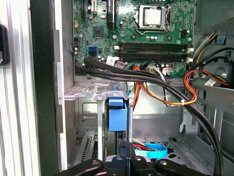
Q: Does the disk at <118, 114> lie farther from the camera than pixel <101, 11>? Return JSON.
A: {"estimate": false}
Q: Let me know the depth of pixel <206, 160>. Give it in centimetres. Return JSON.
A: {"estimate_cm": 26.2}
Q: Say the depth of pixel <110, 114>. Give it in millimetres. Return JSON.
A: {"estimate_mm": 171}
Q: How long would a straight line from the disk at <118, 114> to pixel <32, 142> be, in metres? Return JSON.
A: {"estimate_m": 0.267}
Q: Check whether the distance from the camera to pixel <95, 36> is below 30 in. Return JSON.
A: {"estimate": true}
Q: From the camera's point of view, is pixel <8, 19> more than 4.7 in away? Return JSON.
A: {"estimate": true}
